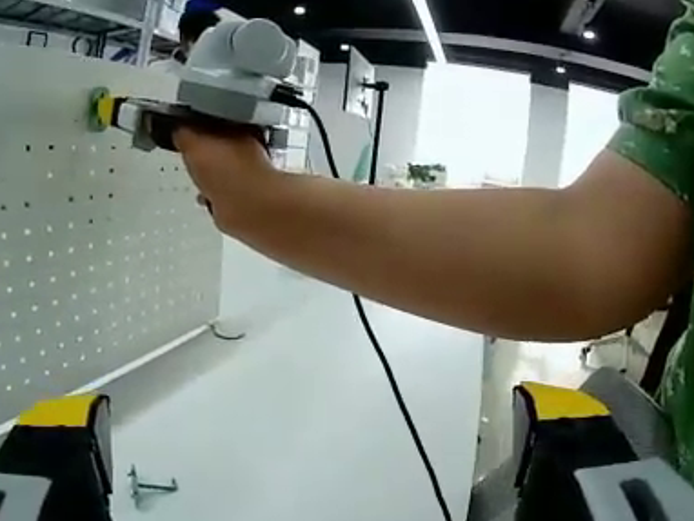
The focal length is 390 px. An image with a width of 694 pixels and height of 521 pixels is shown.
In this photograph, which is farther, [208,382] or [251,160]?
[208,382]

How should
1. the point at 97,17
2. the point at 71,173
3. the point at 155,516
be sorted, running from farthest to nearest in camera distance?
the point at 97,17, the point at 71,173, the point at 155,516

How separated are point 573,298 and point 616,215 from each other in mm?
51

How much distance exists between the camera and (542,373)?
219.9 cm

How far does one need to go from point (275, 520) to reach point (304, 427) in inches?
5.45

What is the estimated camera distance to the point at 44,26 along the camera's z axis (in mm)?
1666

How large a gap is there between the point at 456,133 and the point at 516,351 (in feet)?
11.41

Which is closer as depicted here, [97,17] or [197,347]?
[197,347]

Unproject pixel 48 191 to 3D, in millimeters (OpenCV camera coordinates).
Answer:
(-272, -56, 270)

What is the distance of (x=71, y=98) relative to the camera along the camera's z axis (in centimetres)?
26.4

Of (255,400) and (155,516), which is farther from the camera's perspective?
(255,400)

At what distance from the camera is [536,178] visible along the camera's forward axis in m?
5.00

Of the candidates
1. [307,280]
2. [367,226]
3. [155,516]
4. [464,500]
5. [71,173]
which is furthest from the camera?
[307,280]

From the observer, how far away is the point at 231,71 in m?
0.23

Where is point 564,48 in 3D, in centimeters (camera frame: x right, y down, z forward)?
(281.8, -251.3, 370.3)

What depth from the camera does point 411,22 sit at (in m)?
4.26

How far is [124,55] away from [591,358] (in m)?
4.32

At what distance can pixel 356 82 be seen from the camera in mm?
1999

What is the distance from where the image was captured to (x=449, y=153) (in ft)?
16.63

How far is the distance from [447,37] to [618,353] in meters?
4.21

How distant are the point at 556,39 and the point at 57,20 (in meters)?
5.19

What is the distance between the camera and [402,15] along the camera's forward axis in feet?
13.28

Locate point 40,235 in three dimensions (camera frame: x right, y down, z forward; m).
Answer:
(-0.282, -0.015, 0.273)
